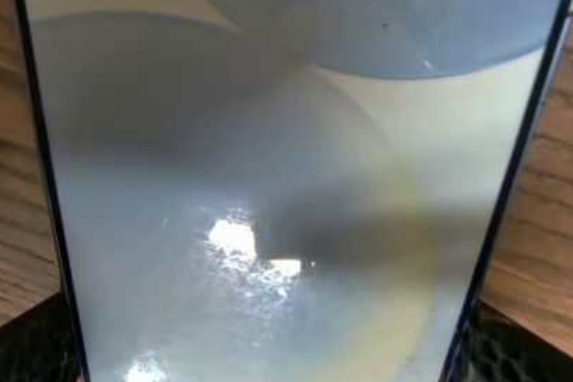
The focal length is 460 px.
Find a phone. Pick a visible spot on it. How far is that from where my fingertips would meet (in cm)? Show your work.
Where the fingertips would meet: pixel (267, 318), depth ≈ 9.5 cm
Phone: pixel (291, 56), depth ≈ 6.2 cm
Ahead = object depth - fingertip depth = 6.2 - 9.5 = -3.3 cm
Right of the fingertips ≈ 0.4 cm
Down from the fingertips ≈ -4.7 cm
Distance = sqrt(ahead^2 + right^2 + down^2) = sqrt((-3.3)^2 + 0.4^2 + (-4.7)^2) = 5.8 cm
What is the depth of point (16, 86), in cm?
7.5
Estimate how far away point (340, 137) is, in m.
0.067
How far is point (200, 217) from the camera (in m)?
0.074
